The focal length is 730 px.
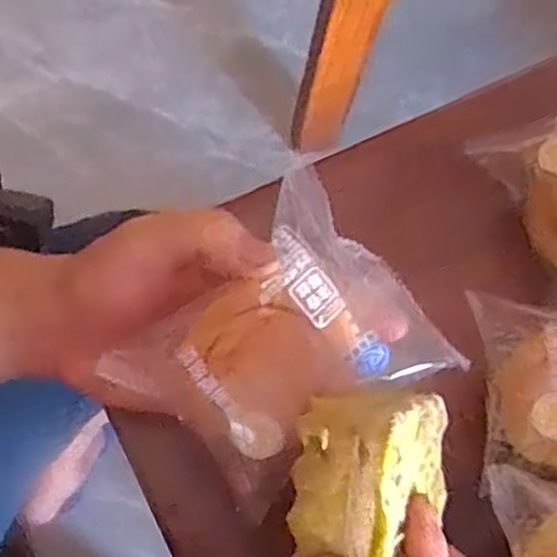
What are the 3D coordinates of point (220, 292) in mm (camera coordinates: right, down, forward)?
(-24, 7, 300)

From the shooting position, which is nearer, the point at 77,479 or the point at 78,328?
the point at 78,328

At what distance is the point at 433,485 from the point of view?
0.984 feet

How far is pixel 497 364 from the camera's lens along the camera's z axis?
0.37 meters

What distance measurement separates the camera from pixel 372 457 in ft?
0.83

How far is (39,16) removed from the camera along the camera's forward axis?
124.8cm

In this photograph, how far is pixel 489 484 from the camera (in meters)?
0.35

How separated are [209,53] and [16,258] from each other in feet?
3.37

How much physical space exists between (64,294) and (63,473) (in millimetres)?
547

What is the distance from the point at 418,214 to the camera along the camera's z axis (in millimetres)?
434

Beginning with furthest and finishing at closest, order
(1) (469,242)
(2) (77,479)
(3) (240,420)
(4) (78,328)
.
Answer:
1. (2) (77,479)
2. (1) (469,242)
3. (4) (78,328)
4. (3) (240,420)

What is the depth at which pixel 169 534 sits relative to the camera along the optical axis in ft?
1.22

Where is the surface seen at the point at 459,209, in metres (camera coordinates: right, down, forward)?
(0.097, -0.034, 0.430)

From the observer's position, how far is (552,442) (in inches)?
13.67

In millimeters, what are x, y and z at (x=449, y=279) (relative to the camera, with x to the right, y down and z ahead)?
(92, 4, 424)

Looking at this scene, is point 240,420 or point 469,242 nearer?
point 240,420

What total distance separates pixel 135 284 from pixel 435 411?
13.4 cm

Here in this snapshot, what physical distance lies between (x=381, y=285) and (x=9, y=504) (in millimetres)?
412

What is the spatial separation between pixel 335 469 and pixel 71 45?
116.1 cm

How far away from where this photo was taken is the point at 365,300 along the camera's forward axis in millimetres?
313

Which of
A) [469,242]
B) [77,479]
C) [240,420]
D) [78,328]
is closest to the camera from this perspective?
[240,420]

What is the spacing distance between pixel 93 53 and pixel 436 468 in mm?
1136

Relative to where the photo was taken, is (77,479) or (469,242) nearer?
(469,242)
